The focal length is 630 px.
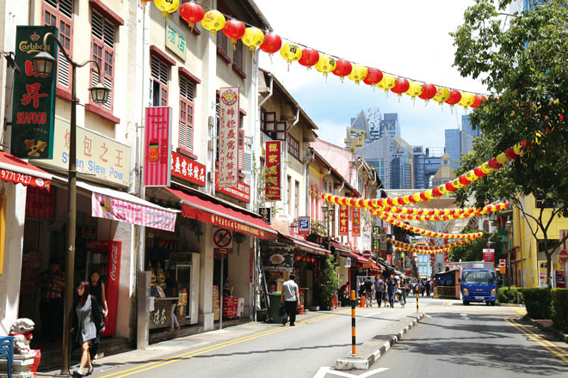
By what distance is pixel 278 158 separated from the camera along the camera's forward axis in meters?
25.4

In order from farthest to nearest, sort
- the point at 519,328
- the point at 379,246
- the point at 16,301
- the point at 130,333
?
the point at 379,246 > the point at 519,328 > the point at 130,333 > the point at 16,301

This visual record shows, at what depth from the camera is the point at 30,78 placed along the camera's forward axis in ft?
34.4

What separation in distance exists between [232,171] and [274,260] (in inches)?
245

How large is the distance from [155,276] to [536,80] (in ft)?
34.7

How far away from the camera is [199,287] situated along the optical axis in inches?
737

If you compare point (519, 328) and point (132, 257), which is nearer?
point (132, 257)

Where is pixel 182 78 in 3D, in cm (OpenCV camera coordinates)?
(-297, -323, 1823)

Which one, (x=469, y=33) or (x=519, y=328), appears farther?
(x=519, y=328)

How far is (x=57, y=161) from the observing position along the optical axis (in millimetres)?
11523

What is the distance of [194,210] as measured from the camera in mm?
14727

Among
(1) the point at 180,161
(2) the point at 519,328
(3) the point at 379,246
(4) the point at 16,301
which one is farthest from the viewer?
(3) the point at 379,246

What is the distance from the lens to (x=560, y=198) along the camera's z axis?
760 inches

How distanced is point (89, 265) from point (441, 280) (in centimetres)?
5151

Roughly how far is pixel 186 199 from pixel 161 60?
404 centimetres

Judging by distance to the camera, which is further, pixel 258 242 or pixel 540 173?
pixel 258 242

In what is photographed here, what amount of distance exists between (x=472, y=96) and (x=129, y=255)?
985cm

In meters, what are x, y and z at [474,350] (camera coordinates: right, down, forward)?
(4.35, 3.68, 14.27)

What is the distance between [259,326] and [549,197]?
1367cm

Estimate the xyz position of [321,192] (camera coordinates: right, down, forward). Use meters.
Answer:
(2.36, 0.24, 39.41)

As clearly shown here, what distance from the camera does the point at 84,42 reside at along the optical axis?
1297 cm

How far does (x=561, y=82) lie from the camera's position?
1423 cm

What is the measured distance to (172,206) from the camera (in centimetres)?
1673
